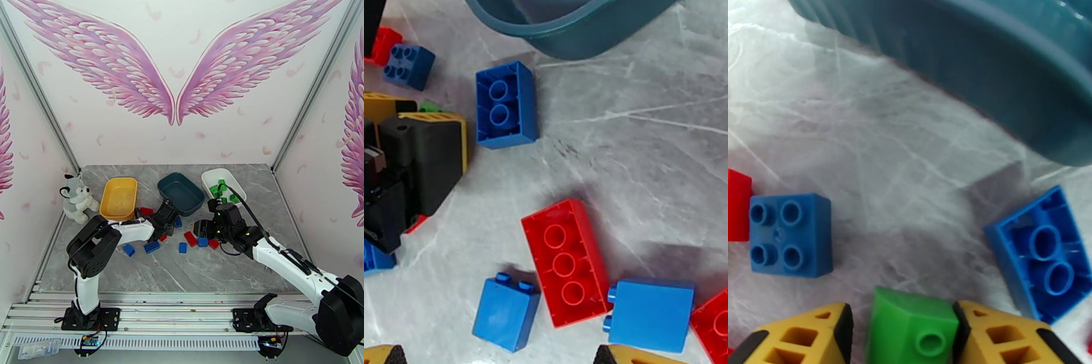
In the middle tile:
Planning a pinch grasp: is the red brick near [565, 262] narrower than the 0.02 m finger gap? no
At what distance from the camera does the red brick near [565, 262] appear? 208 mm
